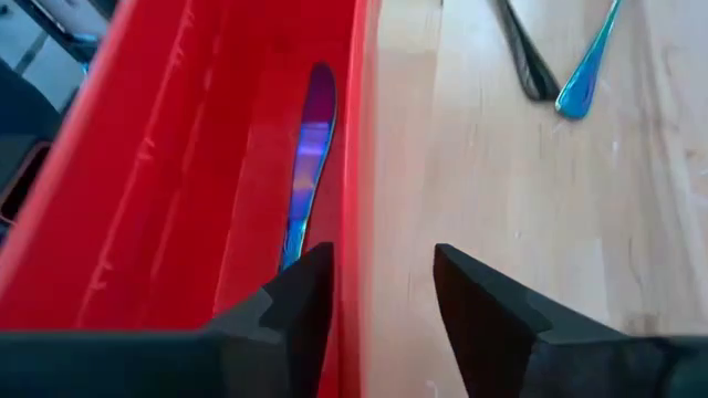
Seen from the wrist camera, if the arm fetches the iridescent teal-purple metal utensil handle @ (573, 101) and brings it back to the gripper's starting point, is the trip out a move to the left? no
Numbering the items starting from the image's left edge, which gets number 1, the iridescent knife @ (321, 101) or the iridescent teal-purple metal utensil handle @ (573, 101)? the iridescent knife
